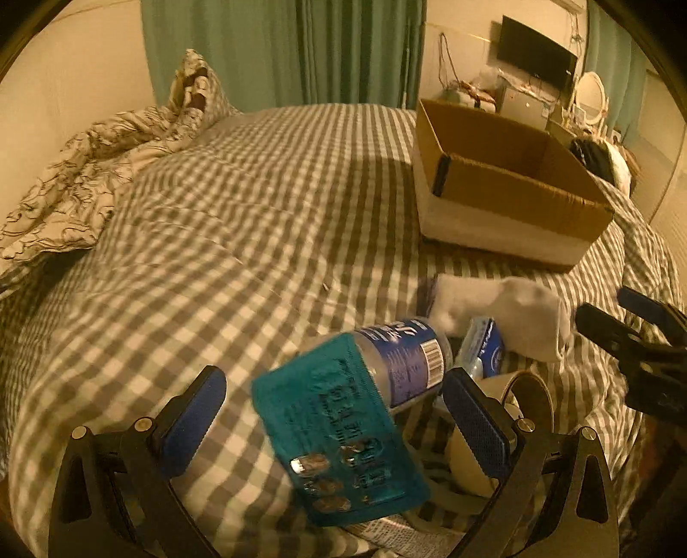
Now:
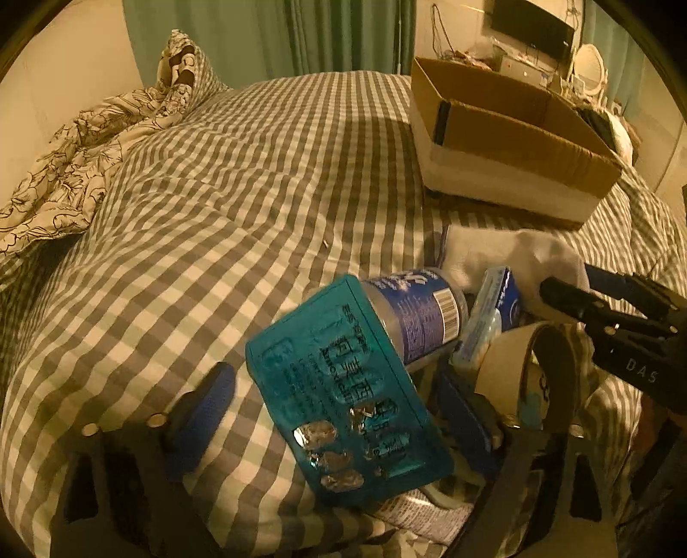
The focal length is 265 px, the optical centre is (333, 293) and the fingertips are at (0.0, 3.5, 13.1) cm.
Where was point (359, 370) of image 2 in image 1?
[350, 413]
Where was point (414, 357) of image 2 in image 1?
[400, 401]
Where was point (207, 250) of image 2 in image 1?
[216, 292]
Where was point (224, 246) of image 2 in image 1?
[232, 288]
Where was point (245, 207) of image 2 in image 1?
[251, 245]
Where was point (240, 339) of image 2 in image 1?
[247, 378]
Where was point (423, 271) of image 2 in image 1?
[413, 321]
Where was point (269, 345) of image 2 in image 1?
[273, 387]
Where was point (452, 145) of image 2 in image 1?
[450, 197]
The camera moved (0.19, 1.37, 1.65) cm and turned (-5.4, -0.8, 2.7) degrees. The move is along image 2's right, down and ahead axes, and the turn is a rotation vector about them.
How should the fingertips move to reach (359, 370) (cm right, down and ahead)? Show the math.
Match in image 1: (350, 413)
Lens distortion: too large to triangulate
Depth by eye ≈ 9.8 cm
Right of the camera = (x - centre x) × depth / focal length = (359 - 333) × 9.8 / 265 = 1.0 cm
Down from the camera = (y - centre y) × depth / focal length = (370 - 293) × 9.8 / 265 = 2.8 cm
Offset = (right, down, depth) - fingertips = (1.0, 2.8, 9.8) - (0.0, 3.5, 13.1) = (1.0, -0.7, -3.3) cm
Between the fingers? maybe
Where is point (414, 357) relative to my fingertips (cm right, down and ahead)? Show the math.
Match in image 1: (400, 401)
Lens distortion: too large to triangulate
Depth by eye ≈ 12.8 cm
Right of the camera ≈ 4.1 cm
Down from the camera ≈ 3.3 cm
Offset = (right, down, depth) - fingertips = (4.1, 3.3, 12.8) - (0.0, 3.5, 13.1) = (4.1, -0.2, -0.3) cm
Between the fingers? maybe
